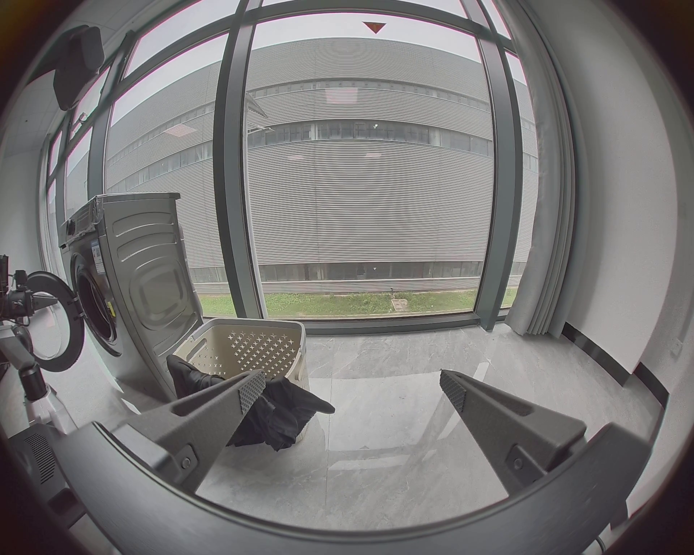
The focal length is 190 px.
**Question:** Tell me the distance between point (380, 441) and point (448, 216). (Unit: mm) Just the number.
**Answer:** 1100

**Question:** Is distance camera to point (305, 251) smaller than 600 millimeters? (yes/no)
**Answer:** No

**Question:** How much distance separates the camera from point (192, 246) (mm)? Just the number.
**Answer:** 941

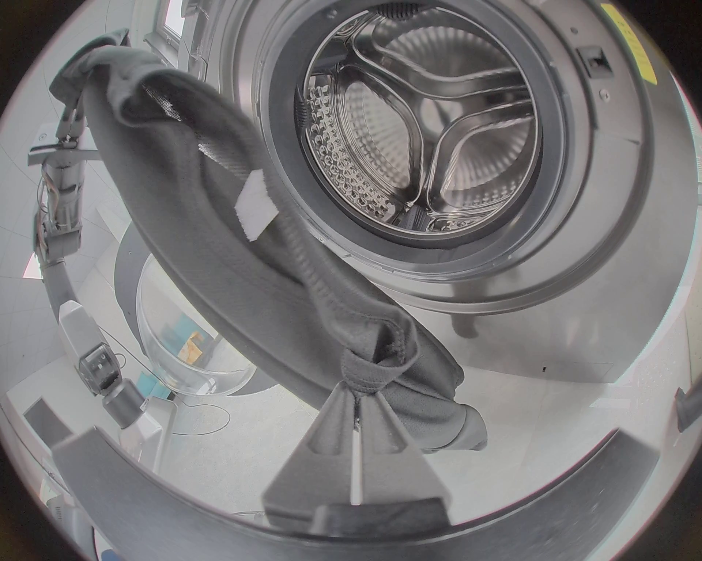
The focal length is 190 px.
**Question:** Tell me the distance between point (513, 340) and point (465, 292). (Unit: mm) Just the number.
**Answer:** 120

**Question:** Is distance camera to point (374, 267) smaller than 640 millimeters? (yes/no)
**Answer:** Yes

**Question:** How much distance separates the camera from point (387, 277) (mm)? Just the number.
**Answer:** 302

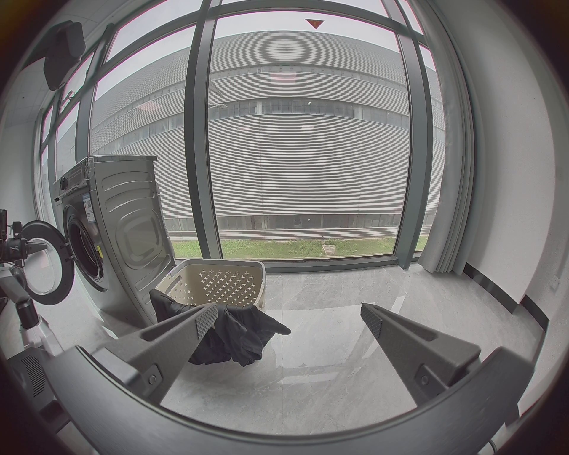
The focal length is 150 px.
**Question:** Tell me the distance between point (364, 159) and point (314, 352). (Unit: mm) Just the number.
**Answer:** 1141

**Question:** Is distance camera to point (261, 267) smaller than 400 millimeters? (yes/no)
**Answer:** No

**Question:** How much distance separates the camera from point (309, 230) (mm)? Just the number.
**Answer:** 1088

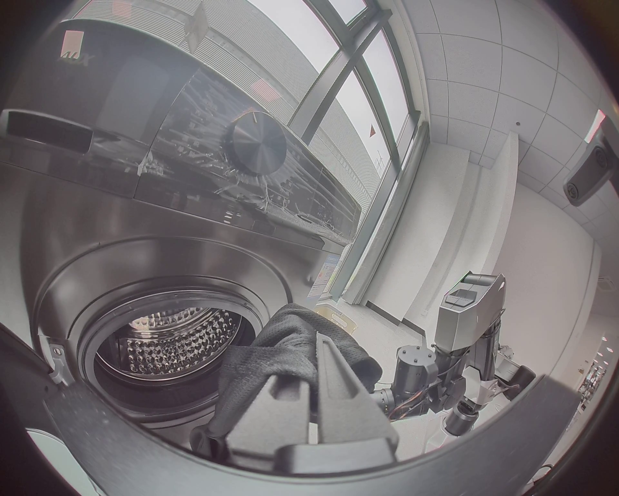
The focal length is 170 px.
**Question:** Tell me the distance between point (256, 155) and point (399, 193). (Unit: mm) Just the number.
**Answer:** 2208

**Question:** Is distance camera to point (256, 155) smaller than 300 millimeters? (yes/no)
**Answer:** Yes

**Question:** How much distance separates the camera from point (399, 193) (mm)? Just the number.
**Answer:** 1904

